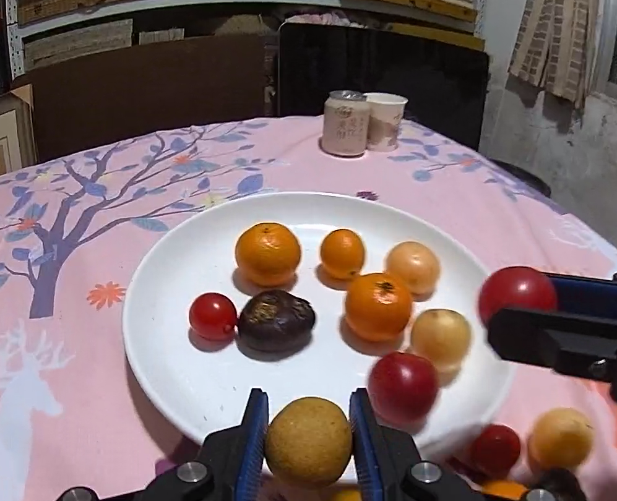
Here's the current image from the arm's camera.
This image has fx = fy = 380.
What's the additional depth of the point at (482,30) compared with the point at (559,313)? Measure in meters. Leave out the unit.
1.44

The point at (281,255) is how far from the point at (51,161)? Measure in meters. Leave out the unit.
0.50

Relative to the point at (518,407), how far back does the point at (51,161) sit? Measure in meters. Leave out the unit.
0.31

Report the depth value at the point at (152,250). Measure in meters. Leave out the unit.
0.26

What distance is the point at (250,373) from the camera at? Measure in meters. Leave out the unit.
0.21

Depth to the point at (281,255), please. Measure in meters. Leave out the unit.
0.26

